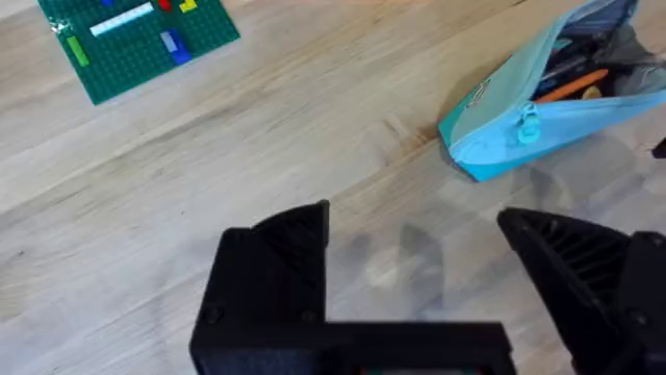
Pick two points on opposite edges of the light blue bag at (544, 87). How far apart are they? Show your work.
Actual size ≈ 22.5 cm
Edges: (440, 133), (639, 46)
Apparent size = √((639 − 440)² + (133 − 46)²) = 217 px
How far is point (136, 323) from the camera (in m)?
0.34
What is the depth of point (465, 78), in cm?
42.1
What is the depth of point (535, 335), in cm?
37.4
